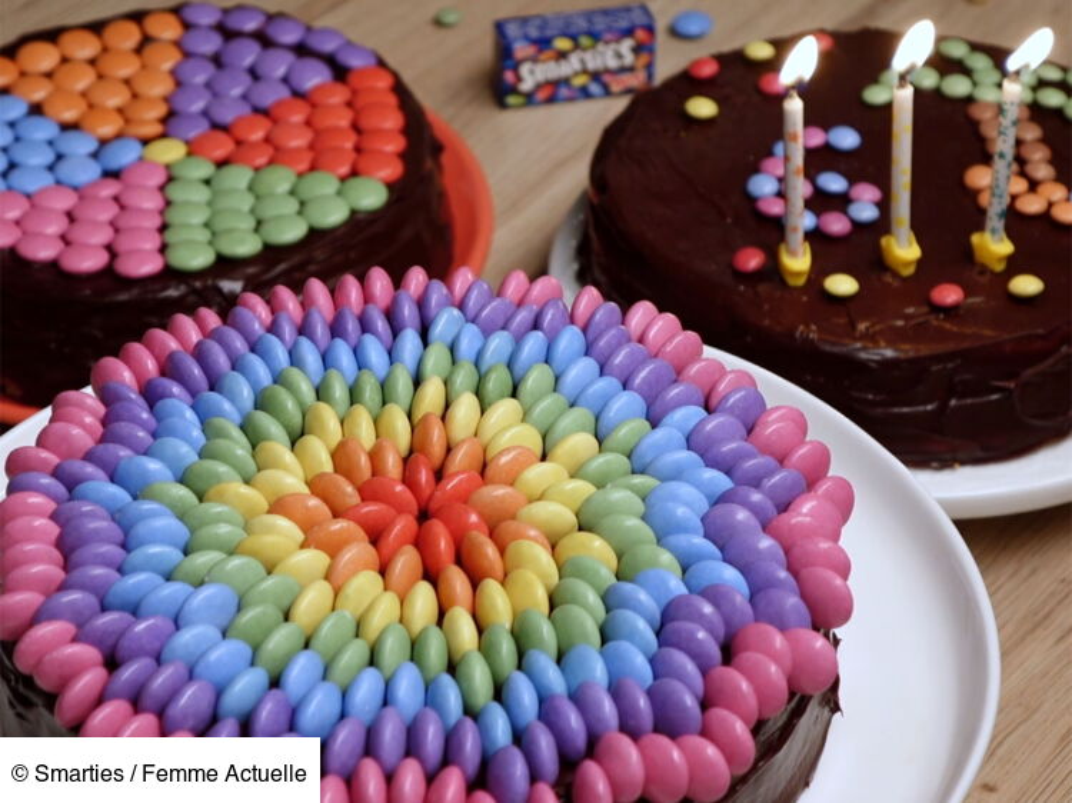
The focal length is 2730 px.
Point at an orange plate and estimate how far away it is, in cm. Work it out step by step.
Position in the image: (465, 197)
Opposite edges: (433, 112), (480, 270)
Apparent size = √((480 − 433)² + (270 − 112)²) = 165 px
Actual size ≈ 6.9 cm
Depth = focal length × actual size ÷ apparent size = 2730 × 6.9 ÷ 165 = 114.2 cm
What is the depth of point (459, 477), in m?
0.86
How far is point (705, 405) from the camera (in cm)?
89.5
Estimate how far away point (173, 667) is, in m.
0.81
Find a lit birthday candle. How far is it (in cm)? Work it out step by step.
Position in the image: (901, 152)
Opposite edges: (895, 272), (912, 26)
Apparent size = √((912 − 895)² + (272 − 26)²) = 247 px
Actual size ≈ 9.0 cm
Depth = focal length × actual size ÷ apparent size = 2730 × 9.0 ÷ 247 = 99.5 cm
